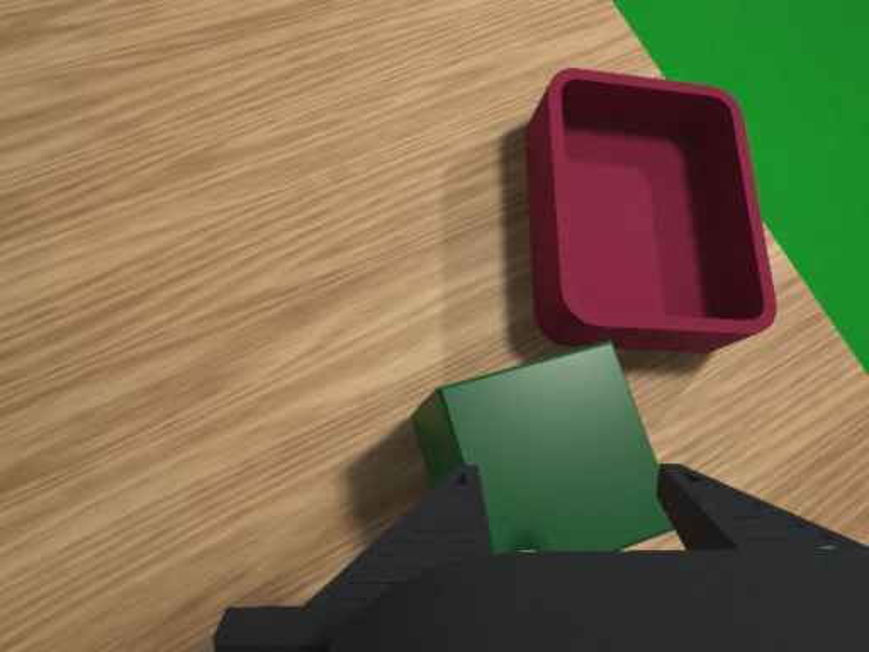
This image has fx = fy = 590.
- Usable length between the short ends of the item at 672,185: 9.5 centimetres
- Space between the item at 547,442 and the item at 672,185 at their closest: 1.4 centimetres
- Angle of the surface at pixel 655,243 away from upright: 90 degrees
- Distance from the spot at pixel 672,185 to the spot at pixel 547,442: 14.7 centimetres
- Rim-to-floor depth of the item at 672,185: 2.3 centimetres
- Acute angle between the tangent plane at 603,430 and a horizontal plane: 0 degrees
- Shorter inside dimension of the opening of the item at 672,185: 7.3 centimetres
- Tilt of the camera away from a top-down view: 19 degrees
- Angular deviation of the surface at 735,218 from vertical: 0 degrees
